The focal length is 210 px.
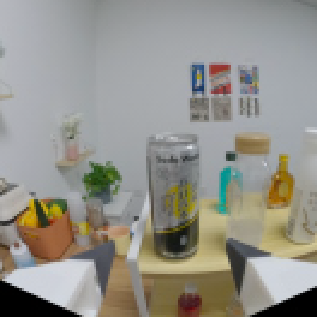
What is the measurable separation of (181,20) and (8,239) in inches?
85.17

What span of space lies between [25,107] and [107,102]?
1.106m

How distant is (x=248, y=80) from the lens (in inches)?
71.34

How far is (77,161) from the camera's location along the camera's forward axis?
1352mm

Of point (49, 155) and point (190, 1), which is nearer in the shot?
point (49, 155)

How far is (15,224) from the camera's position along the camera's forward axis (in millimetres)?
610

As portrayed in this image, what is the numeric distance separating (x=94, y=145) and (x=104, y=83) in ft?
2.073

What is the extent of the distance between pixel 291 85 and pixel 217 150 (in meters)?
1.078

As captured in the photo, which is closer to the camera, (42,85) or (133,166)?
(42,85)

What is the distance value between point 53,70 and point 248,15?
6.257 feet

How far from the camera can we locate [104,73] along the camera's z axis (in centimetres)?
192.9

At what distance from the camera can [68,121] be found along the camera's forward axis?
4.322 feet

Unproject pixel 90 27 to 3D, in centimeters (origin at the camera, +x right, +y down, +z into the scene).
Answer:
(-67.5, -124.3, 165.4)

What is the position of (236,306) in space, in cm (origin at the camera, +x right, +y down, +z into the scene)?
(11.9, 23.7, 25.2)

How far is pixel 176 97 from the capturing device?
6.319ft

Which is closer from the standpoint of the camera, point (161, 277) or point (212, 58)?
point (161, 277)

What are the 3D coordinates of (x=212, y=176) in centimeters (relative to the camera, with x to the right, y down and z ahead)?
(54.5, 18.8, 207.8)

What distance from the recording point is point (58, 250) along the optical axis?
0.640 metres

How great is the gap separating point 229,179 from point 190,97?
171.2cm

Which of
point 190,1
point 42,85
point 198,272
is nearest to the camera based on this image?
point 198,272

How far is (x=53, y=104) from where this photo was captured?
1.258 m

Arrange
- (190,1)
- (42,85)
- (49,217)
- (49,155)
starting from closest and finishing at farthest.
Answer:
(49,217), (42,85), (49,155), (190,1)

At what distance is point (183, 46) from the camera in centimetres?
179.7
